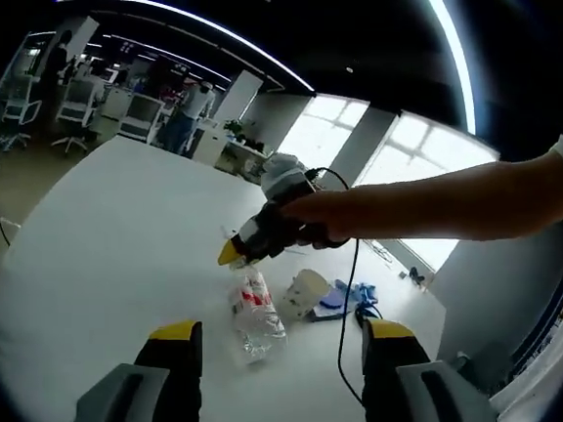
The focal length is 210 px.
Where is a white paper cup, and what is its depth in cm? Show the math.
Location: (308, 288)
Opposite edges: (291, 286), (313, 306)
Apparent size = √((313 − 291)² + (306 − 286)²) = 30 px
Actual size ≈ 5.1 cm
Distance from the camera = focal length × actual size ÷ apparent size = 210 × 5.1 ÷ 30 = 35.7 cm
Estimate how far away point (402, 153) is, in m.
2.470
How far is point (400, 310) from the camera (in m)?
0.690
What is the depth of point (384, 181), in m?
2.632
